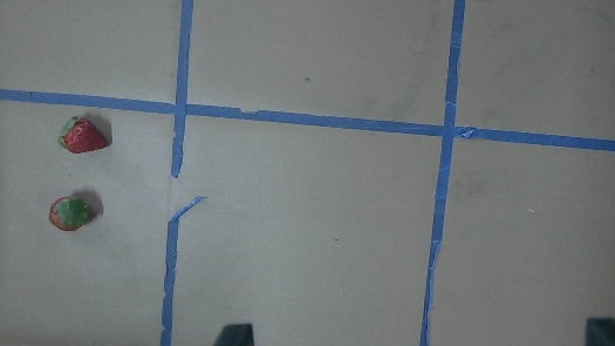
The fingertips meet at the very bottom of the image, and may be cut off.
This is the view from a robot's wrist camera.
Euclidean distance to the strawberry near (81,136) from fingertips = 41.0 cm
